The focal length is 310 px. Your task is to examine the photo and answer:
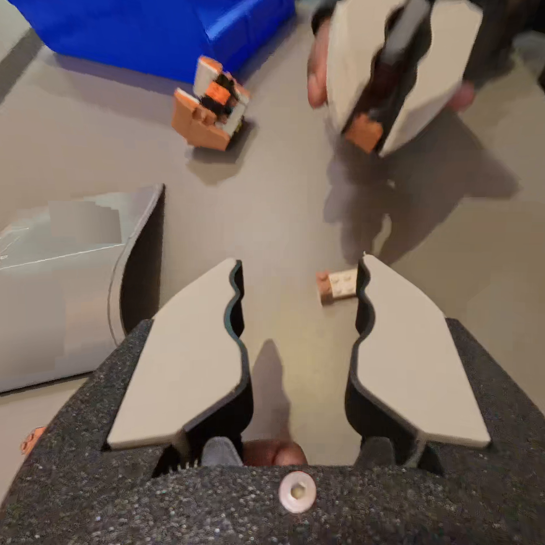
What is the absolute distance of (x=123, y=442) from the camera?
6.3 centimetres

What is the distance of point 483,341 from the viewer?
0.558ft

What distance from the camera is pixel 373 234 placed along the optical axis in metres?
0.22

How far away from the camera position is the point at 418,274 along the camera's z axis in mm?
199

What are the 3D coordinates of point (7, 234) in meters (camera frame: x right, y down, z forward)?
(-0.202, -0.028, 0.260)

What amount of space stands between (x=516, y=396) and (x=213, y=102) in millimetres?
276

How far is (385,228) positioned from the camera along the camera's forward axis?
0.22 metres

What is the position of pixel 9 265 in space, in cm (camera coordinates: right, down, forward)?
(-16.5, -0.4, 21.3)

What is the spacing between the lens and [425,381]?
0.07m

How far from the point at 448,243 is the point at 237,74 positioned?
0.971ft

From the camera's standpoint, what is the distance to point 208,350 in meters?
0.08

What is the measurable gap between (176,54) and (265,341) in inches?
12.17

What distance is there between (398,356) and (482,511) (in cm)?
3.5

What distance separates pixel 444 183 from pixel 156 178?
24.3cm

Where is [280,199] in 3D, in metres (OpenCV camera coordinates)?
(0.008, -0.058, 0.252)

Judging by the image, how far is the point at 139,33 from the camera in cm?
33.0

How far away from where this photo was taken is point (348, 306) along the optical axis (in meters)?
0.20

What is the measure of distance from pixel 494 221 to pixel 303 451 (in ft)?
0.66
